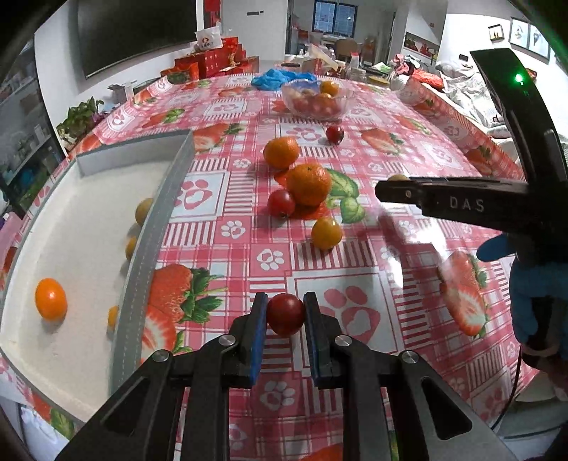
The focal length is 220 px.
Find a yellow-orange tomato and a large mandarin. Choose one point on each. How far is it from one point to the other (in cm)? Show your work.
Yellow-orange tomato: at (327, 232), depth ≈ 15.6 cm
Large mandarin: at (309, 184), depth ≈ 17.3 cm
Difference across the image ≈ 4.1 cm
Depth difference = 17.3 - 15.6 = 1.7 cm
Straight-line distance = √(difference across the image² + depth difference²) = √(4.1² + 1.7²) = 4.4 cm
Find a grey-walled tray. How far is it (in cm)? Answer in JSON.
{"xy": [156, 227], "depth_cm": 14.8}
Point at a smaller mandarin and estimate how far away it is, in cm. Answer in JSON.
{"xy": [282, 152], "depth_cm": 20.4}
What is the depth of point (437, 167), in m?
0.265
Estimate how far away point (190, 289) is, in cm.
14.3
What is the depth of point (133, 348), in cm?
10.0
